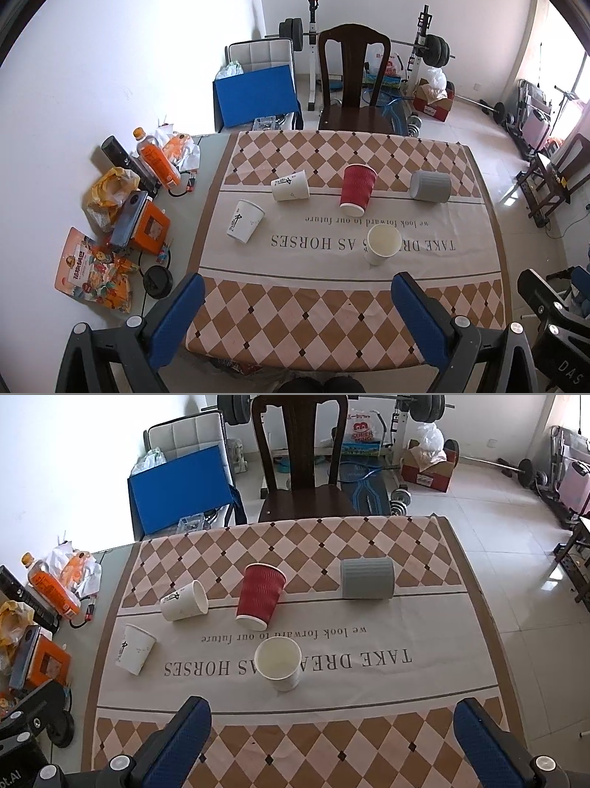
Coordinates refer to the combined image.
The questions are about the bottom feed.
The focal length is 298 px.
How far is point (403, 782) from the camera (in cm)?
43.3
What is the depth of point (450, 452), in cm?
194.2
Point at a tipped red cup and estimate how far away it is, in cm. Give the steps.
Location: (260, 597)
Opposite edges: (251, 629), (268, 564)
Apparent span = √((268 − 251)² + (629 − 564)²) = 67 px
Physical span ≈ 13.0 cm
Distance from the camera = focal length × physical span ÷ apparent span = 298 × 13.0 ÷ 67 = 57.8 cm
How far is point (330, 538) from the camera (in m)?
0.722
